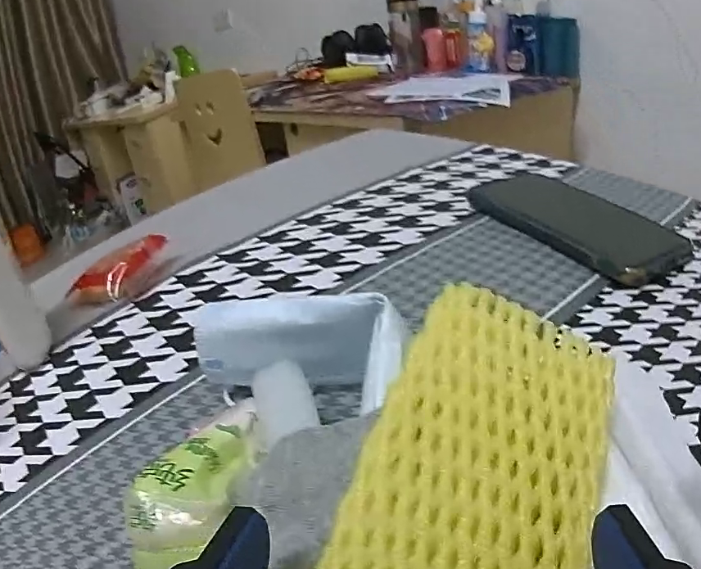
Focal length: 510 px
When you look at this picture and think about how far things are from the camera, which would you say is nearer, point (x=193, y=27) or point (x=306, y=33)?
Point (x=306, y=33).

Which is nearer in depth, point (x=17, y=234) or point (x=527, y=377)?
Point (x=527, y=377).

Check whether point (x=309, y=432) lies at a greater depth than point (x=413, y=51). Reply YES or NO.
NO.

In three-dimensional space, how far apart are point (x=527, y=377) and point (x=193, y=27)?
~2624 mm.

